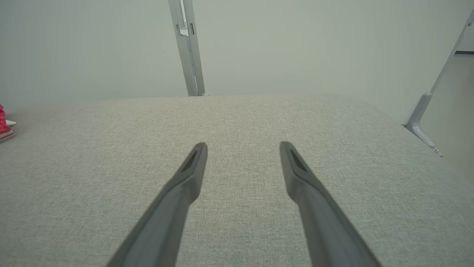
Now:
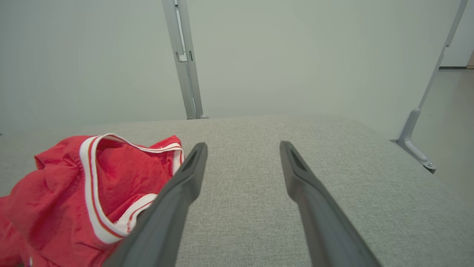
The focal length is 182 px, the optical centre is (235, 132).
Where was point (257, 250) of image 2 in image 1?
[256, 228]
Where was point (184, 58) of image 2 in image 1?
[185, 33]
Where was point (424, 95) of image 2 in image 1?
[438, 78]
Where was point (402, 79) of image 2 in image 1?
[416, 60]
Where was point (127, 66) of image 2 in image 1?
[126, 40]
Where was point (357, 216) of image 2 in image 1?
[362, 197]
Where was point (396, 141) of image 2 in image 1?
[403, 126]
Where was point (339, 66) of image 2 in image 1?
[351, 43]
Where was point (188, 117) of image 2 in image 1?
[189, 94]
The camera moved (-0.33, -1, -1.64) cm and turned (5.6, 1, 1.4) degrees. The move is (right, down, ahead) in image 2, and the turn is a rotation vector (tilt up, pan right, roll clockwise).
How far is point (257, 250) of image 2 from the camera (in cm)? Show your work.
In image 1: (256, 228)
Lens distortion: small
Without the rotation = (256, 228) rotated by (-5.6, -1, -1.4) degrees = (257, 251)
Disparity in y = 251 − 250 = 1 px, too small to triangulate
Depth ≈ 18.9 cm
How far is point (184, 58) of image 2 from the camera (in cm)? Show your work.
In image 1: (185, 33)
Lens distortion: small
Without the rotation = (185, 33) rotated by (-5.6, -1, -1.4) degrees = (182, 56)
Disparity in x = 182 − 184 = -2 px, too small to triangulate
Depth ≈ 69.2 cm
